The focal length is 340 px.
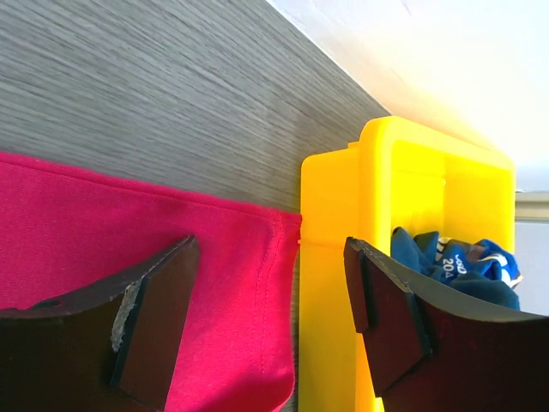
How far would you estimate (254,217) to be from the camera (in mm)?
173

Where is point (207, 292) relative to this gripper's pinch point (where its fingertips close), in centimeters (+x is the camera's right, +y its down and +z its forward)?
(-2.9, 2.2, 0.7)

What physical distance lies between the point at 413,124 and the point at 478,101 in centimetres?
10.8

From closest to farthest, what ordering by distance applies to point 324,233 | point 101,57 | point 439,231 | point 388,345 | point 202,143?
point 388,345 → point 101,57 → point 202,143 → point 324,233 → point 439,231

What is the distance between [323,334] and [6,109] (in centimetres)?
17.0

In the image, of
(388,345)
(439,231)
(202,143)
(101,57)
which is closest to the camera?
(388,345)

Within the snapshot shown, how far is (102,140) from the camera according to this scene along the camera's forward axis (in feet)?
0.411

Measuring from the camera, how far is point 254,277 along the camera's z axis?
17.4 centimetres

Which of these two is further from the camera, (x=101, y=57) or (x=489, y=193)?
(x=489, y=193)

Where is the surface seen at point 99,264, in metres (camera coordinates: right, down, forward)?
(-0.066, 0.022, 0.125)

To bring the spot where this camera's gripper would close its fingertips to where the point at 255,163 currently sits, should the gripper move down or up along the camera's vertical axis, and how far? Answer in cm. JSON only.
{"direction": "up", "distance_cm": 4.0}

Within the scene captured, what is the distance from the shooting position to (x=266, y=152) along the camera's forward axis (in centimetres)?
18.1

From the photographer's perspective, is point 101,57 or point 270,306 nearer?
point 101,57

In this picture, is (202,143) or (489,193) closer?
(202,143)

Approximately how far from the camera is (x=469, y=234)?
0.312 m

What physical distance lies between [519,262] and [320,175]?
335 mm

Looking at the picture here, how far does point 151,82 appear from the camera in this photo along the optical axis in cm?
13.7

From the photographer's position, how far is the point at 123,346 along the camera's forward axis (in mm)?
83

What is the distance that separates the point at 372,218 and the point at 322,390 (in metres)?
0.104

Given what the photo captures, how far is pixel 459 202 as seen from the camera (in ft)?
1.035

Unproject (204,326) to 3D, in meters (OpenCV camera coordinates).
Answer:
(-0.033, 0.056, 0.156)

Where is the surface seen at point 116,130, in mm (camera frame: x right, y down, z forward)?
(-61, -29, 128)

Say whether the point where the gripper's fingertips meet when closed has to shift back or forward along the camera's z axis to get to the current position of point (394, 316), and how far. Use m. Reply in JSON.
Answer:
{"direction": "back", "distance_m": 0.055}

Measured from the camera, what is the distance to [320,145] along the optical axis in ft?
0.693

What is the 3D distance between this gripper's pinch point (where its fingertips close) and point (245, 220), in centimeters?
2.6

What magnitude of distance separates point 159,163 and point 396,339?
11.0cm

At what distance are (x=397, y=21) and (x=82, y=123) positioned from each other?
0.168 metres
